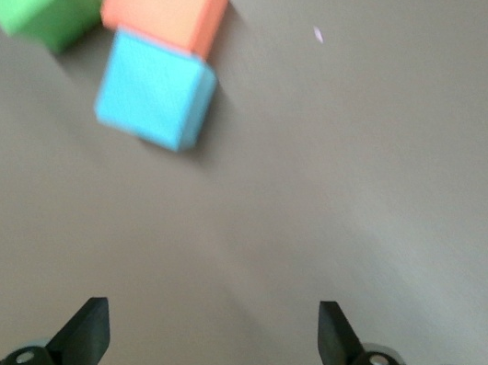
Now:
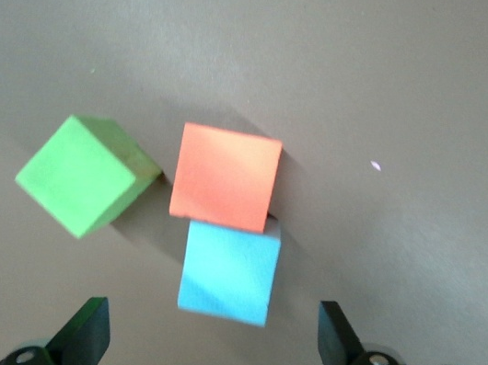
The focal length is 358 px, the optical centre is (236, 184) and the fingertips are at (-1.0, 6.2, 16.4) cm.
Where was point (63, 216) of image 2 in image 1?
out of view
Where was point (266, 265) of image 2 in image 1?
[187, 83]
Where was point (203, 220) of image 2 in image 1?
[131, 26]
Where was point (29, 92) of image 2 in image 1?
out of view
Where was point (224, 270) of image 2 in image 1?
[144, 81]
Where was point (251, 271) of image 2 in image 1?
[171, 87]
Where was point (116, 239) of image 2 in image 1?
[57, 75]
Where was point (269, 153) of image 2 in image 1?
out of view
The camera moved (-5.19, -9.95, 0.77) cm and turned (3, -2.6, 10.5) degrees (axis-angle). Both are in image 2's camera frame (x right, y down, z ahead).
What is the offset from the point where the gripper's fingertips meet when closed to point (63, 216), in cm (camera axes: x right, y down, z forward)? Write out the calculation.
Same point in image 1: out of view, so can't triangulate
Depth by eye ≈ 23.5 cm
Right of the camera = (x - centre x) · depth / focal length = (63 - 236) · 23.5 / 358 = -11.4 cm
Down from the camera = (y - centre y) · depth / focal length = (216 - 184) · 23.5 / 358 = 2.1 cm
From the fingertips = (right, down, depth) - fingertips = (-11.4, 2.1, 23.5) - (-1.0, 6.2, 16.4) = (-10.4, -4.1, 7.1) cm
Would closing now pinch that exact spot? no
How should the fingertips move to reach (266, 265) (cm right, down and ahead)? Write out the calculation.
Same point in image 1: (187, 83)
Lens distortion: small
Without the rotation = (187, 83) rotated by (-3, 2.6, -10.5) degrees = (188, 112)
Parallax in y = 112 - 265 = -153 px
Pixels from centre = 112 - 184 = -72 px
Depth = (focal length · move down - pixels from centre · move ahead) / parallax = (358 · (-9.95) - (-72) · 0.77) / (-153) = (-3562.1 - (-55.44)) / (-153) = -3506.66 / (-153) = 22.9 cm
Right of the camera = (x - centre x) · depth / focal length = (266 - 236) · 22.9 / 358 = 1.9 cm
Down from the camera = (y - centre y) · depth / focal length = (265 - 184) · 22.9 / 358 = 5.2 cm
From the fingertips = (right, down, depth) - fingertips = (1.9, 5.2, 22.9) - (-1.0, 6.2, 16.4) = (2.9, -1.0, 6.5) cm
Would closing now pinch that exact spot? no
